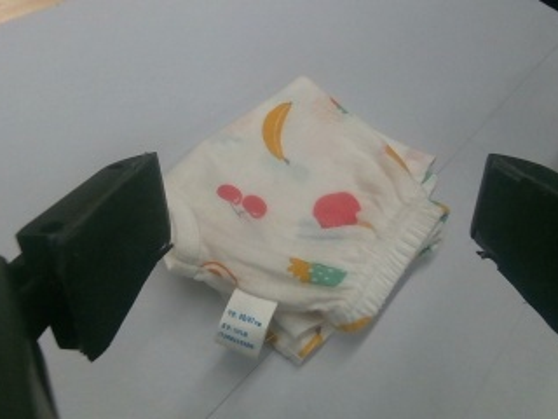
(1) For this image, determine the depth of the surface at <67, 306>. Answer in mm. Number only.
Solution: 68
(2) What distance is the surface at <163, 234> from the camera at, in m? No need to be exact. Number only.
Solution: 0.10
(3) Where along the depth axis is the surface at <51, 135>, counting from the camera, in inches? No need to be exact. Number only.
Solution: 9
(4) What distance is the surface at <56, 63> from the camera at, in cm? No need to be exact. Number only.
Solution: 27
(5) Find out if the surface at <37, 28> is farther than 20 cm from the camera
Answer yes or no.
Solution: yes
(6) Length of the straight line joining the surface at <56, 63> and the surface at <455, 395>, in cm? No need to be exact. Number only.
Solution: 33
